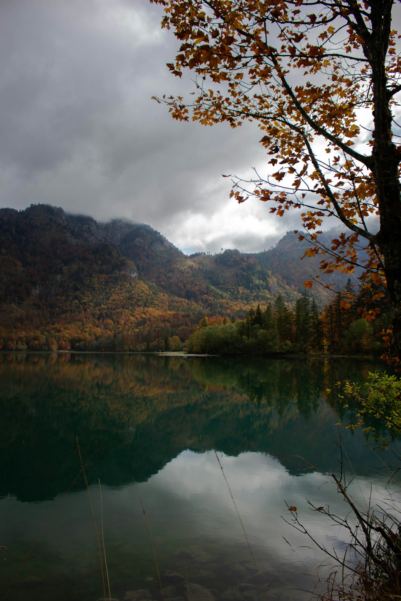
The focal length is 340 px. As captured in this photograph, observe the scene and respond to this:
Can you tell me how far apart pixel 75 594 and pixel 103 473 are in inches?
239

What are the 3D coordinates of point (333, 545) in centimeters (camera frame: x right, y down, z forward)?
(240, 443, 612)

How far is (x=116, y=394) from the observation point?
2872 cm

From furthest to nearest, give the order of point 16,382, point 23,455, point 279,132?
point 16,382 > point 23,455 > point 279,132

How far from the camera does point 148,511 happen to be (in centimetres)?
786

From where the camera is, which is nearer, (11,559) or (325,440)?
(11,559)

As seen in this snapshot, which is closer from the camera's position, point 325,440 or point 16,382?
point 325,440

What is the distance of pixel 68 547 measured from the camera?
6.32 metres

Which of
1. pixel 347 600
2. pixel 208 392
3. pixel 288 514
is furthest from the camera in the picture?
pixel 208 392

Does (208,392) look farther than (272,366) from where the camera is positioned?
No

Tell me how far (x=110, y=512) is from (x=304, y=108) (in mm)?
8796

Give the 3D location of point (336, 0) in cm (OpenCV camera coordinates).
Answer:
(125, -276, 312)

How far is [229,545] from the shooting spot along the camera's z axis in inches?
245

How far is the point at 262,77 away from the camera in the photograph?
3633 mm

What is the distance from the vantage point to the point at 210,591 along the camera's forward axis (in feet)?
15.9

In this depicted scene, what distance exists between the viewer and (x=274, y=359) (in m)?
70.1

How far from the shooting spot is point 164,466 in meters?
11.3

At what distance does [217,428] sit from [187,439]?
7.60 feet

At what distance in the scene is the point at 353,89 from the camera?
421 centimetres

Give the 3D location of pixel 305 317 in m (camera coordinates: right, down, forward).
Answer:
(21.52, 3.58, 69.56)

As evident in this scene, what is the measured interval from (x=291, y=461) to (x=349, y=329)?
54349 mm

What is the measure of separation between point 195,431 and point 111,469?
5.82 m

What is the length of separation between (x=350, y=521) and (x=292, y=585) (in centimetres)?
268
